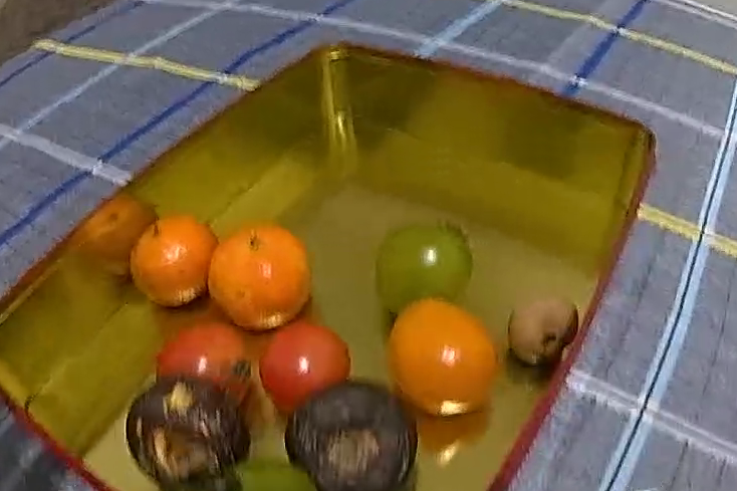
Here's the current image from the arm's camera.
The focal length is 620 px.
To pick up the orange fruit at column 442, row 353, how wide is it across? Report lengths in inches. About 1.4 in.
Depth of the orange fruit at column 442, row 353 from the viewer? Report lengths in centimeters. About 19.1 cm.
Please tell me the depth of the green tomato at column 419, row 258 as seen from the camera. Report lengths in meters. About 0.216 m.
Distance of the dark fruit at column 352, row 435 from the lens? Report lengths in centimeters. About 18.0 cm.
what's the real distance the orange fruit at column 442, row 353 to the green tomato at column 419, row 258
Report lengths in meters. About 0.041 m.
